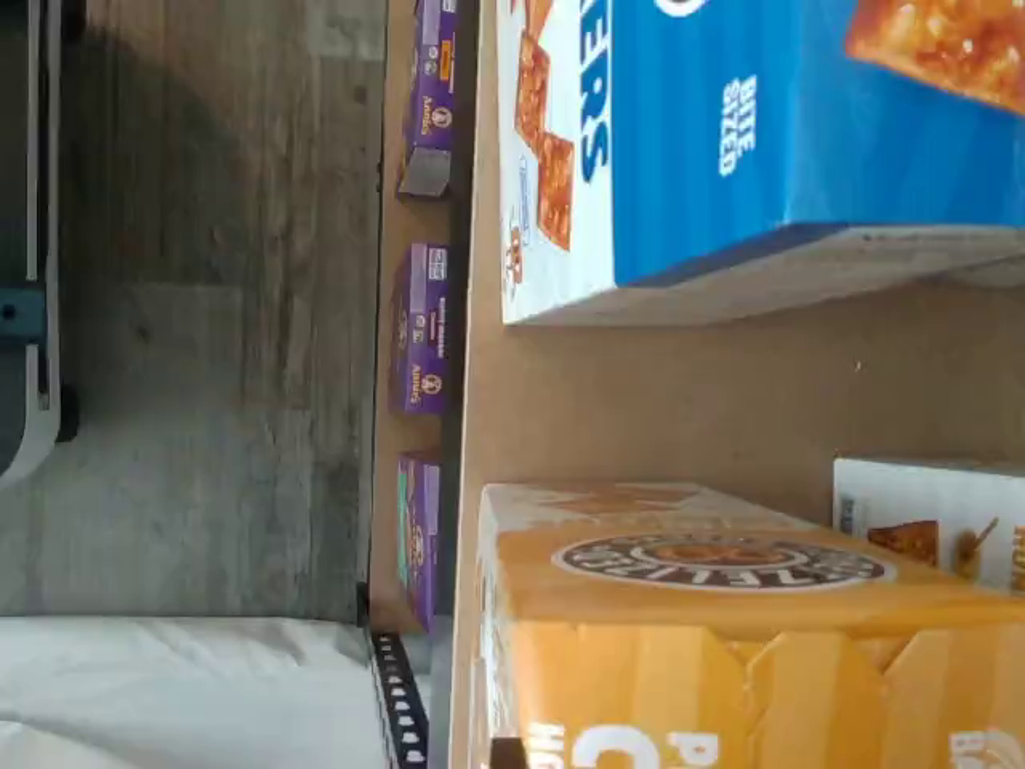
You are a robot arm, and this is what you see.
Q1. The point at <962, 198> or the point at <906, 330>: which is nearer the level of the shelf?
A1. point at <906, 330>

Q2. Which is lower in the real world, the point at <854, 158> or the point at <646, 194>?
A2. point at <646, 194>

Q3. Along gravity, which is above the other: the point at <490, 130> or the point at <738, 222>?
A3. point at <738, 222>

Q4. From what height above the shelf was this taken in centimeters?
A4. 32.9

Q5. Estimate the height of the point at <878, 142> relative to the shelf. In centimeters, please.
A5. 21.6

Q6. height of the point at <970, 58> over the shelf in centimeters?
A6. 21.9

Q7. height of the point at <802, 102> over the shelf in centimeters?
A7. 21.3

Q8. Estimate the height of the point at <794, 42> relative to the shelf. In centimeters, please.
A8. 21.3

